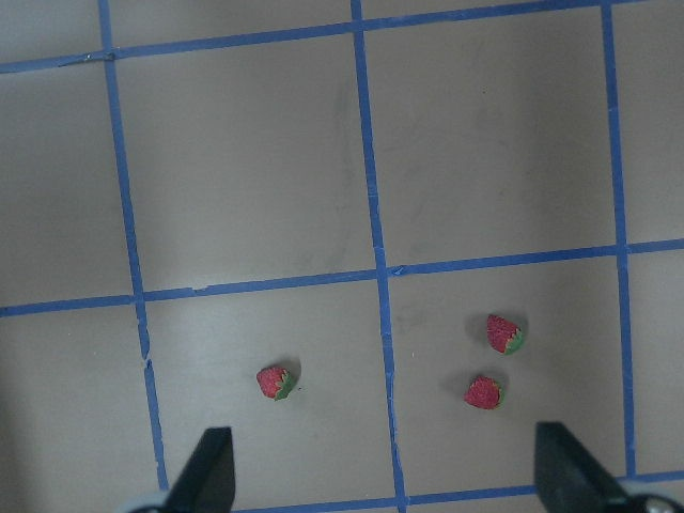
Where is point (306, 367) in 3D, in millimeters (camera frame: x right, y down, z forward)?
(-38, 110, 501)

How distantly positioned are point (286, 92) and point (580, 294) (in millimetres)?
350

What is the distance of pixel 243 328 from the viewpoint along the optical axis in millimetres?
498

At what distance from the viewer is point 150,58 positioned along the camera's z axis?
47.6 centimetres

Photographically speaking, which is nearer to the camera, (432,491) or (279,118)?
(279,118)

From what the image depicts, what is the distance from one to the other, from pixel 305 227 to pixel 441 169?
0.145 meters

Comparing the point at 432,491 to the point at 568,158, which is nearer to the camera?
the point at 568,158

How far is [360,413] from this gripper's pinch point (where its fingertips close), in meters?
0.359

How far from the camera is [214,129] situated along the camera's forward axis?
1.579 ft

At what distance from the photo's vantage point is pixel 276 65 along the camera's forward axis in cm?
47.5

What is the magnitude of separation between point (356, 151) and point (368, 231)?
0.079 meters

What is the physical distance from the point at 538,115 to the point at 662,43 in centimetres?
13.4

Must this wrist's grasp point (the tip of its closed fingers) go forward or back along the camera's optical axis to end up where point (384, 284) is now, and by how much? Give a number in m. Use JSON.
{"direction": "forward", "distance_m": 0.333}

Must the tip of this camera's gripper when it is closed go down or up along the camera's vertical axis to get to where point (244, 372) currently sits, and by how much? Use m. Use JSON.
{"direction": "down", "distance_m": 0.058}

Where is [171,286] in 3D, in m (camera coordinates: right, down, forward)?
(-0.172, 0.029, 0.495)

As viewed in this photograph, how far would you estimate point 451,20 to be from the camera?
0.469 meters

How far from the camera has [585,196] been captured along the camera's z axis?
482 millimetres

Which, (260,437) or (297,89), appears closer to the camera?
(297,89)

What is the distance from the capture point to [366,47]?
1.551ft

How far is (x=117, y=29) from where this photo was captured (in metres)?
0.474

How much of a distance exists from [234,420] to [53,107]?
0.357 meters

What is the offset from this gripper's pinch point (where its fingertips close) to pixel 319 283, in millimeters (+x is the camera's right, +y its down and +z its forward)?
(-37, -32, 333)

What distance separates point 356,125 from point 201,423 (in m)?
0.338

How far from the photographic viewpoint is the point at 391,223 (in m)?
0.488

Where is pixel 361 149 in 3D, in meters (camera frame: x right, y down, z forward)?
(0.018, -0.106, 0.481)
